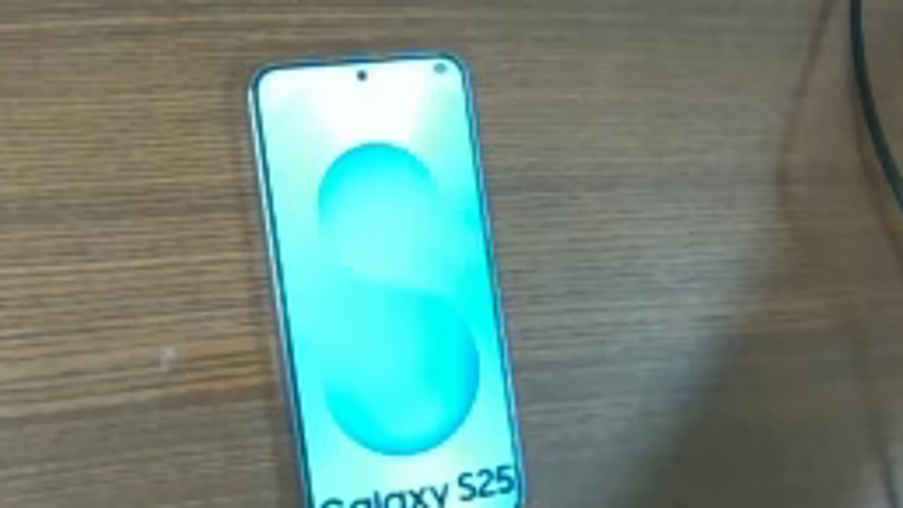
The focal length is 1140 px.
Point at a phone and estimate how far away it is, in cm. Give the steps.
Pixel: (365, 124)
Edge pixels: (278, 313), (496, 283)
Apparent span = √((496 - 278)² + (313 - 283)²) = 220 px
Real span ≈ 7.0 cm
Distance from the camera = focal length × real span / apparent span = 1140 × 7.0 / 220 = 36.3 cm
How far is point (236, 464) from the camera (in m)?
0.334
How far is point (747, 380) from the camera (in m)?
0.396
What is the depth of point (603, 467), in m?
0.376
